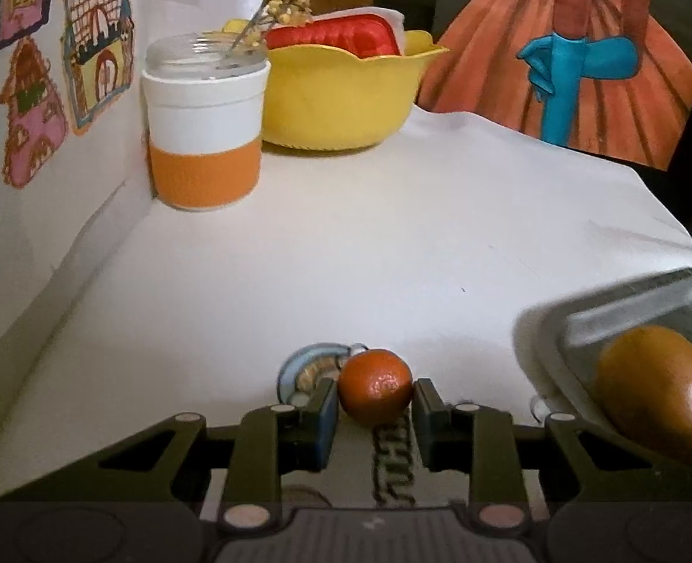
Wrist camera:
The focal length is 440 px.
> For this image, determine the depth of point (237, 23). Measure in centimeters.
Estimated at 38cm.
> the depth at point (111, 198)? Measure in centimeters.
It's 24cm away.
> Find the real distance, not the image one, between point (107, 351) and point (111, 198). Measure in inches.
Roughly 4in in a straight line.
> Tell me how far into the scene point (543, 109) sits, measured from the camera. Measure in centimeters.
About 71cm from the camera.
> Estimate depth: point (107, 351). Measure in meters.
That's 0.18m.
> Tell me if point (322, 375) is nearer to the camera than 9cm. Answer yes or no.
No
